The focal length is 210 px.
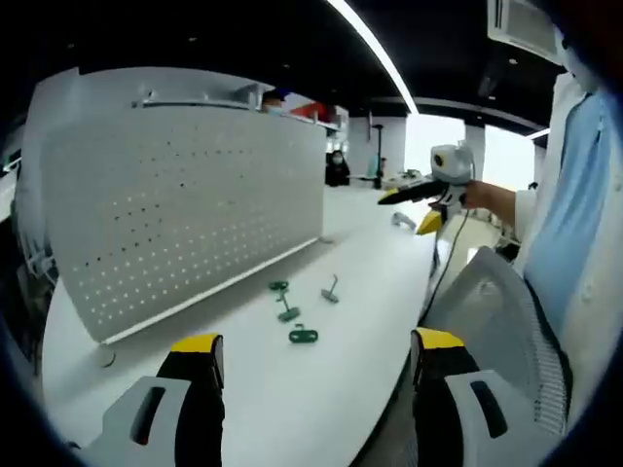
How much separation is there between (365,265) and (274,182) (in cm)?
31.7

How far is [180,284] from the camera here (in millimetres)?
329

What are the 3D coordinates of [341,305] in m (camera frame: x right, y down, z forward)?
(0.051, 0.130, 0.384)

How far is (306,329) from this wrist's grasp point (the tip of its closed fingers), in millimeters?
223

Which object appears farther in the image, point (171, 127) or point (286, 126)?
point (286, 126)

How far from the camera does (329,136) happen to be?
13.925 feet

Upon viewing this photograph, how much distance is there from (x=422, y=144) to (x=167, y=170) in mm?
5665

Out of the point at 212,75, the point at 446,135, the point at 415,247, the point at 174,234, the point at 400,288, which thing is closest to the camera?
the point at 174,234

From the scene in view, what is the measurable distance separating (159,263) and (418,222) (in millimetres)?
1024

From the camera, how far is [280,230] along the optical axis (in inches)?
21.34

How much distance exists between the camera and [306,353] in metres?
0.273

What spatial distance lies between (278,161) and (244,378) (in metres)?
0.454

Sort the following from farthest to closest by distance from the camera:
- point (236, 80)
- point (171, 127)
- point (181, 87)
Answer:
point (236, 80)
point (181, 87)
point (171, 127)

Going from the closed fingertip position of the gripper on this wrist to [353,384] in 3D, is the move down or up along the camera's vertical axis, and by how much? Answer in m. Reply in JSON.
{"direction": "down", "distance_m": 0.143}

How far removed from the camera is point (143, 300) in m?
0.263

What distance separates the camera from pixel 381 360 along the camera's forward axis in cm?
25.6

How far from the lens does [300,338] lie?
0.288 m

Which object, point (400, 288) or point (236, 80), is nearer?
point (400, 288)

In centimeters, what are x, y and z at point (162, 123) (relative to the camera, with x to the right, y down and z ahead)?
(-24.8, -18.7, 22.8)

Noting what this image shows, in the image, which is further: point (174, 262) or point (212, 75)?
point (212, 75)

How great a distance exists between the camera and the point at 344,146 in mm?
4668

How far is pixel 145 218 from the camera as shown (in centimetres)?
25.2

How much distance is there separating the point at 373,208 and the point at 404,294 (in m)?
0.843

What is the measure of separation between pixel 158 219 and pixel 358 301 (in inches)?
15.83

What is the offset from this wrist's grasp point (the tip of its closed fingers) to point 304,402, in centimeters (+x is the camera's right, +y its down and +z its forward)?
(-1.0, 15.1, 7.1)

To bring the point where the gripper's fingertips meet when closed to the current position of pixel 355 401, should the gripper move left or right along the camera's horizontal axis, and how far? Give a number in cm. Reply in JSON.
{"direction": "right", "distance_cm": 5.3}

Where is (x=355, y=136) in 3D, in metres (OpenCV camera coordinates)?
(1.117, -2.761, 5.092)
